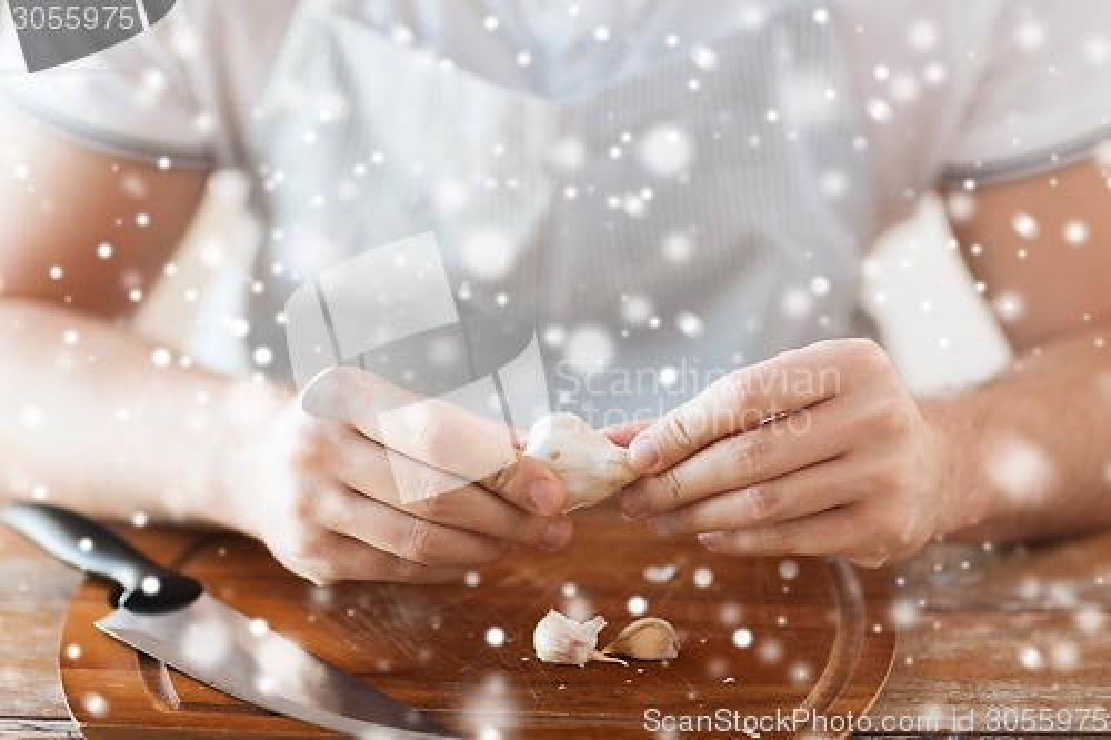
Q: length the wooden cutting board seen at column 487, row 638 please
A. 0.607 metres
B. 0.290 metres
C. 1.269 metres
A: B.
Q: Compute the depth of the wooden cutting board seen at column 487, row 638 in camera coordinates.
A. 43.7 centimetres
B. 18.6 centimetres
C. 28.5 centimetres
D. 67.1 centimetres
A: D.
